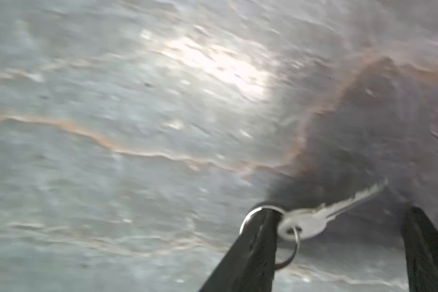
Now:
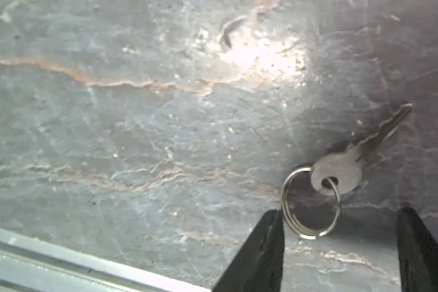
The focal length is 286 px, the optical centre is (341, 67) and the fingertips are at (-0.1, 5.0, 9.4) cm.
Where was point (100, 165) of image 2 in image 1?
[105, 229]
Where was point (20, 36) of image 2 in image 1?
[48, 96]
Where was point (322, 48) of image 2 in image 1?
[366, 148]
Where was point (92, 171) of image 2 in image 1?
[93, 234]
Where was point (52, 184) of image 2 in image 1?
[38, 244]
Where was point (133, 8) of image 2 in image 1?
[188, 90]
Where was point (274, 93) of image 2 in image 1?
[314, 179]
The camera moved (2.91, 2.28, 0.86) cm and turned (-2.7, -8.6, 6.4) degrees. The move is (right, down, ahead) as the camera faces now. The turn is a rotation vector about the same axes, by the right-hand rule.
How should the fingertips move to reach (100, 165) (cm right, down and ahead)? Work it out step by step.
Same point in image 1: (105, 229)
Lens distortion: small
With the camera's turn undone = (105, 229) rotated by (2.7, 8.6, -6.4) degrees = (190, 217)
Parallax in x = 190 - 100 = 90 px
Pixels from centre = 190 - 341 = -151 px
Depth = (focal length * move right - pixels from centre * move ahead) / parallax = (286 * 2.91 - (-151) * 0.86) / 90 = (832.26 - (-129.86)) / 90 = 962.12 / 90 = 10.7 cm
Right of the camera ~ -9.0 cm
Down from the camera ~ 3.5 cm
Offset = (right, down, depth) - fingertips = (-9.0, 3.5, 10.7) - (-0.1, 5.0, 9.4) = (-8.9, -1.5, 1.3) cm
Between the fingers? no
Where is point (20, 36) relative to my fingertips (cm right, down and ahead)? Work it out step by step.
Same point in image 1: (48, 96)
Lens distortion: small
With the camera's turn undone = (48, 96) rotated by (2.7, 8.6, -6.4) degrees = (129, 106)
Parallax in x = 129 - 20 = 109 px
Pixels from centre = 129 - 341 = -212 px
Depth = (focal length * move right - pixels from centre * move ahead) / parallax = (286 * 2.91 - (-212) * 0.86) / 109 = (832.26 - (-182.32)) / 109 = 1014.58 / 109 = 9.3 cm
Right of the camera = (x - centre x) * depth / focal length = (20 - 341) * 9.3 / 286 = -10.4 cm
Down from the camera = (y - centre y) * depth / focal length = (36 - 67) * 9.3 / 286 = -1.0 cm
Offset = (right, down, depth) - fingertips = (-10.4, -1.0, 9.3) - (-0.1, 5.0, 9.4) = (-10.3, -6.0, -0.1) cm
Between the fingers? no
